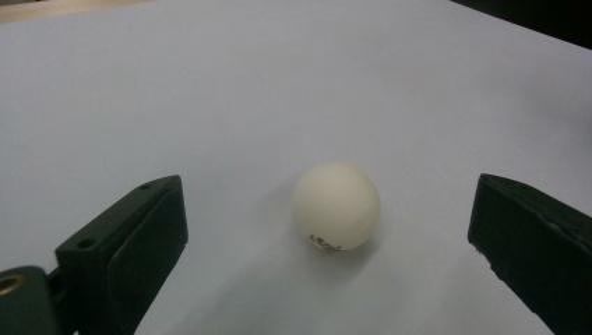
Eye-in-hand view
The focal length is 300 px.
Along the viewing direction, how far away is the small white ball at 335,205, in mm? 123 mm
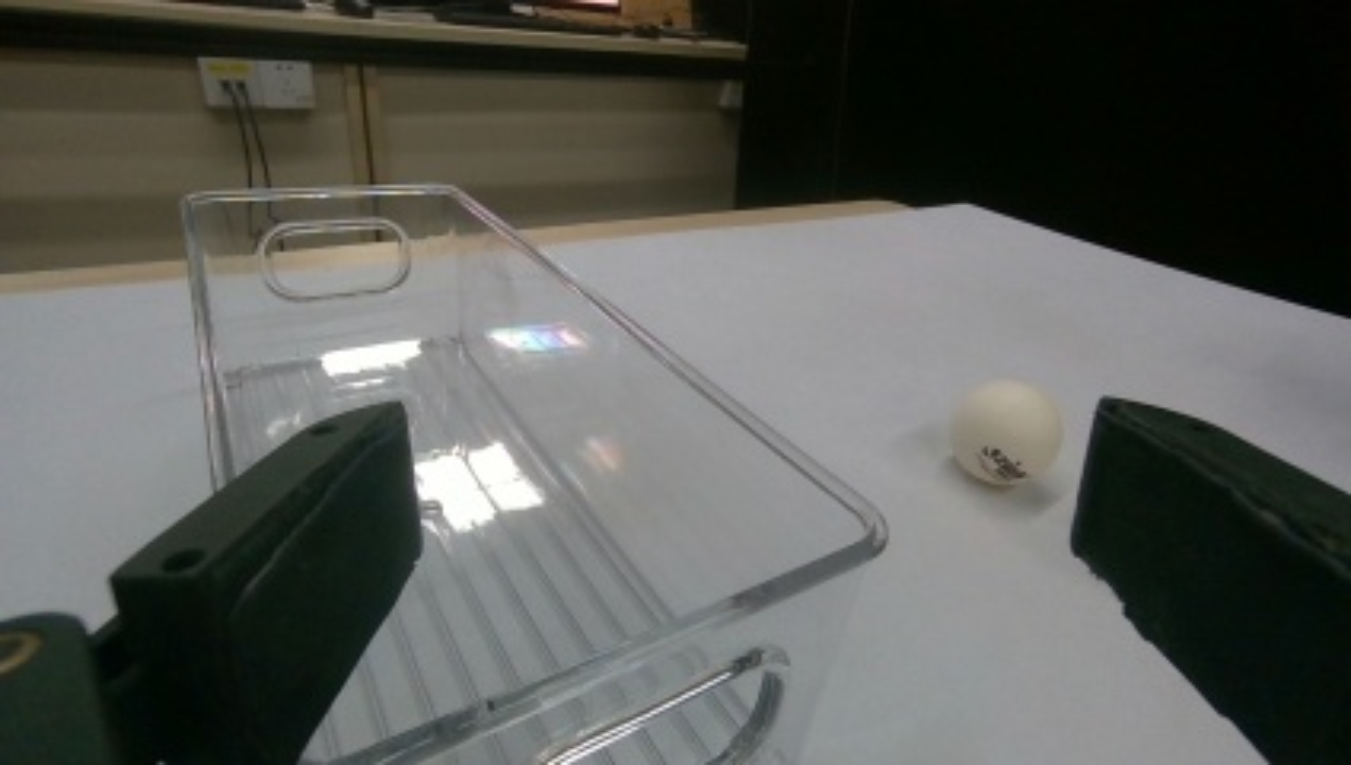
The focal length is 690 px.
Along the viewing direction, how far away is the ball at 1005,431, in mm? 247 mm
